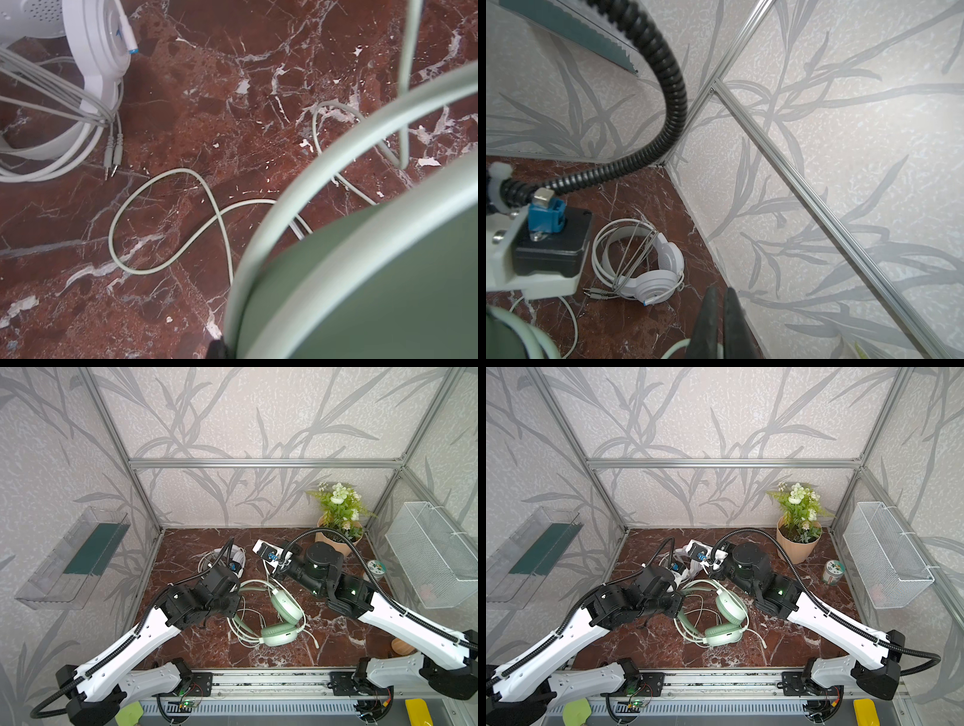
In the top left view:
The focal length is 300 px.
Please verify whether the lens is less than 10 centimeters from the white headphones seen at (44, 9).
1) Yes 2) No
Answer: 2
